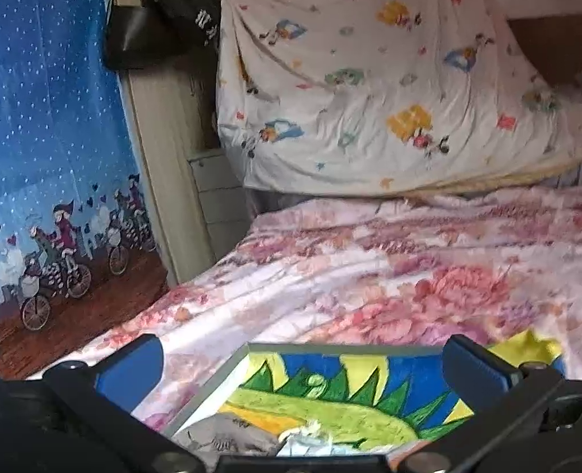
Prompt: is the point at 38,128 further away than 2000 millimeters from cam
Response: nope

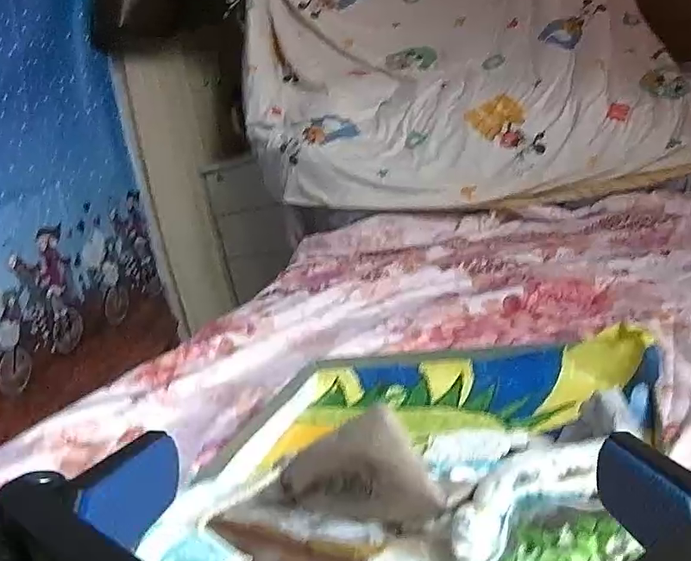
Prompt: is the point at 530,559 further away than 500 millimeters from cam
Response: nope

